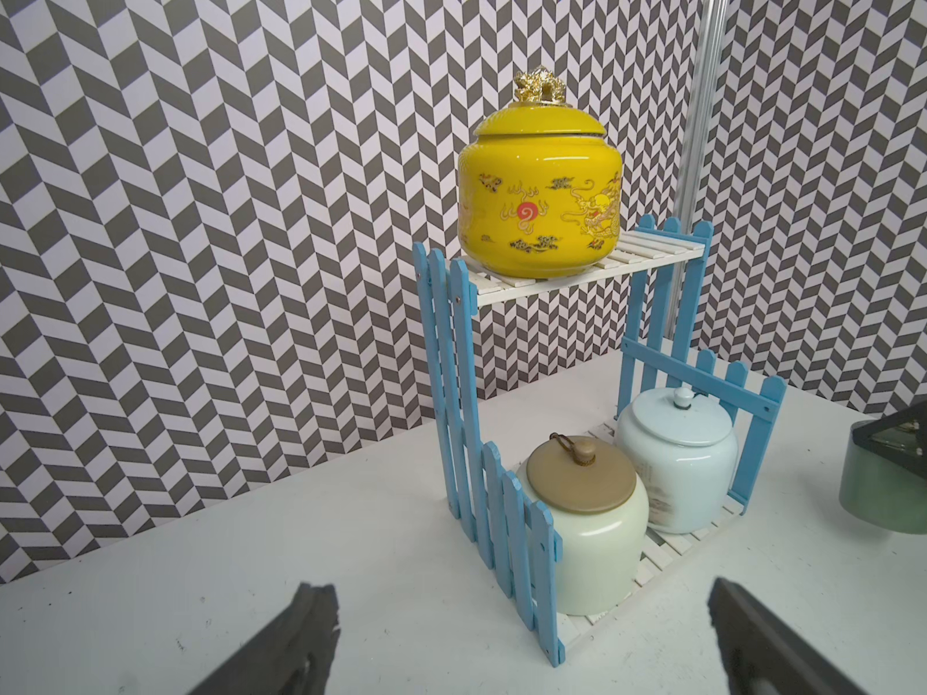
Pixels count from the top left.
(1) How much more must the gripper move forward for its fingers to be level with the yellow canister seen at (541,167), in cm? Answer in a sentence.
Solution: Looking down the gripper's axis, the fingertips are behind the yellow canister seen at (541,167) by 22.1 centimeters.
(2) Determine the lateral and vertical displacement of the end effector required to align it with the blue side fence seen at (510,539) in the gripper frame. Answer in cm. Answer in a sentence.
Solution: The sideways and vertical offset from the gripper's axis to the blue side fence seen at (510,539) is 0.8 centimeters right and 16.9 centimeters down.
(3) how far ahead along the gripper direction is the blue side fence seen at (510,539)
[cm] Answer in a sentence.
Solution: Measured along the approach axis, the fingertips are short of the blue side fence seen at (510,539) by 16.1 centimeters.
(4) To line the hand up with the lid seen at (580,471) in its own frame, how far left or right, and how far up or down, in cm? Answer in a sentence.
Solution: To line the gripper up with the lid seen at (580,471) in its own frame, it should move 7.3 centimeters right and 14.9 centimeters down.
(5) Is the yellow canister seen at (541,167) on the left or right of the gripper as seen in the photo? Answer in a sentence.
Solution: In this image, the yellow canister seen at (541,167) sits on the gripper's right.
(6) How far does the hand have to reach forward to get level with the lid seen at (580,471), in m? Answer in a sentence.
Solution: In the pointing direction, the distance still to close between the jaws and the lid seen at (580,471) is 0.214 meters.
